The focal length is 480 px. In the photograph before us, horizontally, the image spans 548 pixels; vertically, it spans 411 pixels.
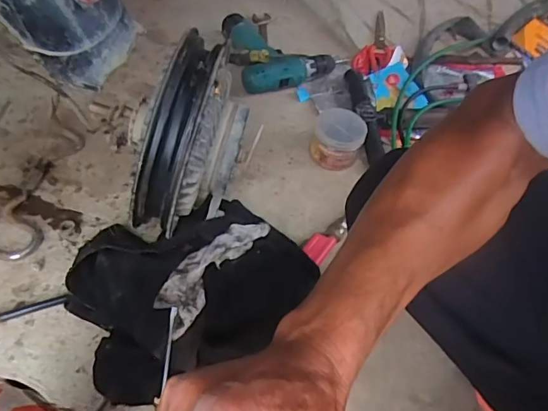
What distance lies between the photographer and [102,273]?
22.65 inches

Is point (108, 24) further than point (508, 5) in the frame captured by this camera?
No

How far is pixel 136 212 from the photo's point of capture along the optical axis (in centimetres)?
55.8

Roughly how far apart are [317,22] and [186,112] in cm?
61.8

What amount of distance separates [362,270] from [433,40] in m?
0.87

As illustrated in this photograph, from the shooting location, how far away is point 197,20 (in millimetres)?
1028

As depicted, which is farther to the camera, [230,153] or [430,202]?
[230,153]

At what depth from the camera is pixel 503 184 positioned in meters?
0.32

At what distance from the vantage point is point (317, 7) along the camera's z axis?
104.4cm

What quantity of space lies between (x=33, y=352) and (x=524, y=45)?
1.11 m

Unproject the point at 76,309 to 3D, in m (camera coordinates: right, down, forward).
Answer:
(-0.236, 0.124, 0.571)

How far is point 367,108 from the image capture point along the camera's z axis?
845 mm

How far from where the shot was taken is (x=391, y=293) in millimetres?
284

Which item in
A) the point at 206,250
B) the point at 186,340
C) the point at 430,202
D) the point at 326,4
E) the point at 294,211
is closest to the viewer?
the point at 430,202

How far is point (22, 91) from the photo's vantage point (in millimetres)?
876

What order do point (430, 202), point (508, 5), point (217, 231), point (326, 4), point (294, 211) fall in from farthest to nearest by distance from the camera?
point (508, 5), point (326, 4), point (294, 211), point (217, 231), point (430, 202)

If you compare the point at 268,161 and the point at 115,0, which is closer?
the point at 115,0

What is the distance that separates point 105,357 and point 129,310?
0.06 m

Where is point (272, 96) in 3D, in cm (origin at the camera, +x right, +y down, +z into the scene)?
(-0.3, -20.5, 88.6)

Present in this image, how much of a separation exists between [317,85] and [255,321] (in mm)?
522

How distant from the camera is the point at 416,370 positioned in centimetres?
62.9

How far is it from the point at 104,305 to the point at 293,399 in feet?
1.32

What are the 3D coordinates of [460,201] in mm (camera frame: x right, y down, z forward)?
(123, -3, 313)
